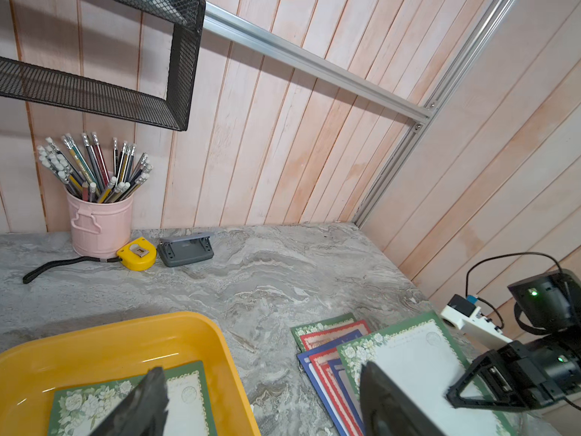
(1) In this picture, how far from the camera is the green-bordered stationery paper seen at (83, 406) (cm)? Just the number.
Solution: 28
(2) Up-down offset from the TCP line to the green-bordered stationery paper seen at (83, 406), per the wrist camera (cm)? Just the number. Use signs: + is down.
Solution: +20
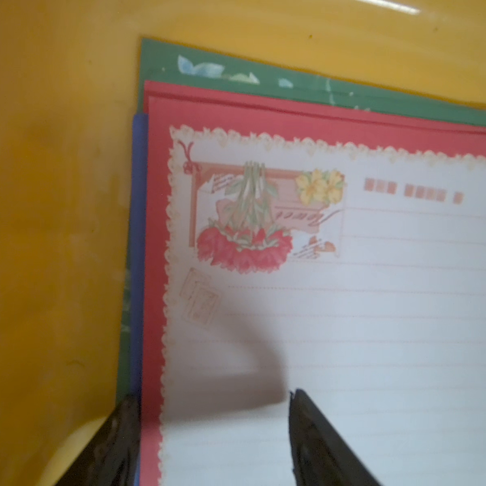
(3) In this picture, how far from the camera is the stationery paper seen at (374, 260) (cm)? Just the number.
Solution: 10
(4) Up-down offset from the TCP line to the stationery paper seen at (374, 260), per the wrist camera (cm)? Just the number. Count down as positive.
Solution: -4
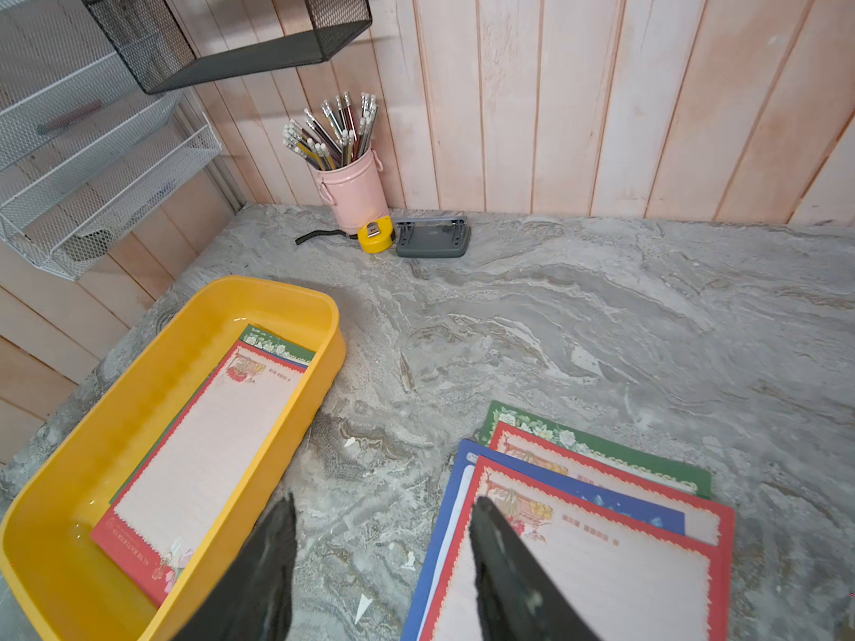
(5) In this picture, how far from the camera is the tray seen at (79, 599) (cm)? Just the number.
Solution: 32
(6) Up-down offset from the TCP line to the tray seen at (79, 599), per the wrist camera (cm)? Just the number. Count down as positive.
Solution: +26
